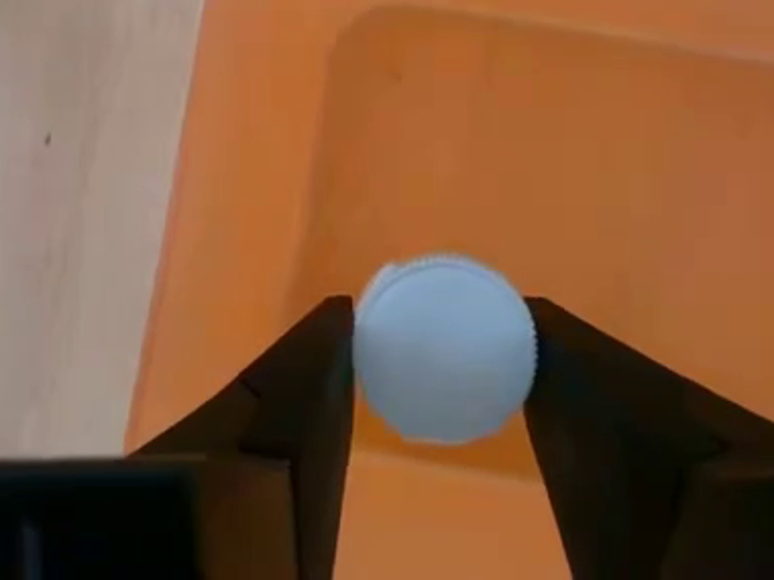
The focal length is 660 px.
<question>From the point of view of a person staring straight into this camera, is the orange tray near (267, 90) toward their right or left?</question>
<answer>Right</answer>
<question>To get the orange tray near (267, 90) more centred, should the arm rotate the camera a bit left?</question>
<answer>Yes</answer>
